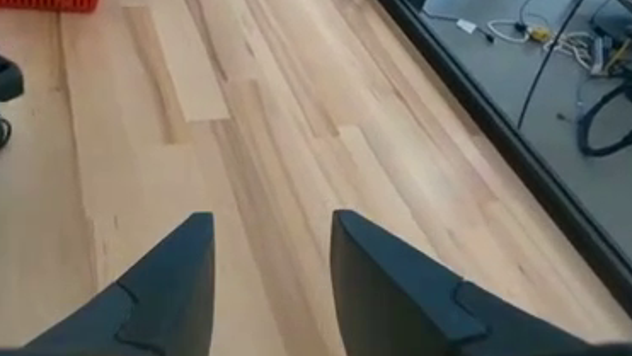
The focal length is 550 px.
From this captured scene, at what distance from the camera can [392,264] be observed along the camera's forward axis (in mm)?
85

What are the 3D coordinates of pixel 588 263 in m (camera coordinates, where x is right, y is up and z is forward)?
(0.215, -0.067, 0.490)

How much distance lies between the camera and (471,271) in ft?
1.462

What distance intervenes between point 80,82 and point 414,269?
43.7 cm

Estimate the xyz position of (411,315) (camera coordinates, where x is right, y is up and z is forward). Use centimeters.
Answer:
(1.2, -1.8, 7.6)

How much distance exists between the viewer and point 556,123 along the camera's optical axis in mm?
2227

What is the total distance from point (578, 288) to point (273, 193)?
0.246 metres

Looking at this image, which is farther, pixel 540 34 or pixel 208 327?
pixel 540 34

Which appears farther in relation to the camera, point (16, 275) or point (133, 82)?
point (133, 82)

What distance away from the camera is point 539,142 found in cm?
211.0

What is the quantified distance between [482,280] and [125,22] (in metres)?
0.398

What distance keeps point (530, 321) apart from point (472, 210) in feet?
1.421

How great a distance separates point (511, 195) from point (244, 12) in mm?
325

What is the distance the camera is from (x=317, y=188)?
1.493 feet

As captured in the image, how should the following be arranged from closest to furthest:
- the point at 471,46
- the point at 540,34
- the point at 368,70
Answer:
the point at 368,70 < the point at 471,46 < the point at 540,34

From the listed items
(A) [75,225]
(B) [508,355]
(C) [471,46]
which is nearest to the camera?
(B) [508,355]

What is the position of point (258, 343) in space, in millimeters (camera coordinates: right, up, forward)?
(-37, -103, 351)

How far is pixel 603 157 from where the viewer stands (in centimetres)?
214.2

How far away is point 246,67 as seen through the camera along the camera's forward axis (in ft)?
1.746

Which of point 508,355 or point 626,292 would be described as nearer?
point 508,355

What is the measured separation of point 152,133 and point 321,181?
0.471 ft

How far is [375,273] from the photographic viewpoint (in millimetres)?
86

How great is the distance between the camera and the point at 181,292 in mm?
70
